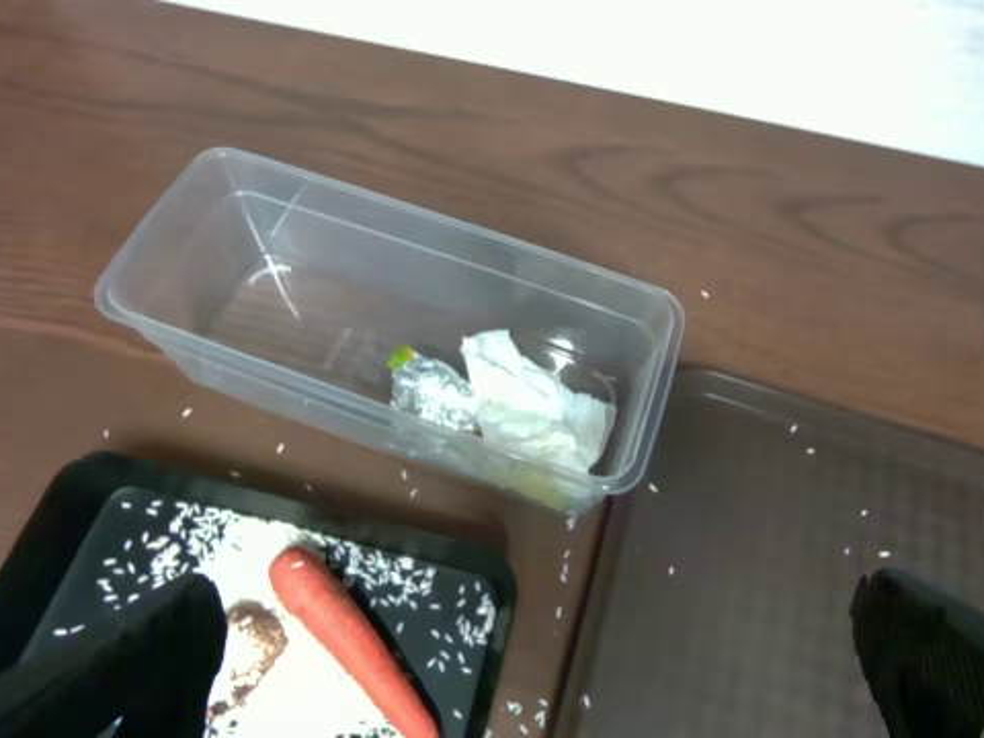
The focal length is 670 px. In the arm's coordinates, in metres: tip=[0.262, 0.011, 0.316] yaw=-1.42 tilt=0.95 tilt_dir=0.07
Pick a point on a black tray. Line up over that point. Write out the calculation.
Black tray: pixel (42, 597)
Where the gripper would land: (473, 691)
Gap right in the picture: about -0.246 m
Gap up in the picture: about 0.044 m
Picture right, in the arm's axes = (cos(yaw), sin(yaw)) = (cos(-1.42), sin(-1.42)) = (0.150, -0.989)
Picture up, in the arm's axes = (-sin(yaw), cos(yaw)) = (0.989, 0.150)
Move = gap right * picture right + gap up * picture up = -0.246 * (0.150, -0.989) + 0.044 * (0.989, 0.150) = (0.007, 0.250) m
Goal = tip + move = (0.262, 0.011) + (0.007, 0.250) = (0.269, 0.261) m
Distance to move = sqrt(0.007^2 + 0.250^2) = 0.250 m
Lined up already (within 0.02 m)? 0.250 >= 0.02, so no
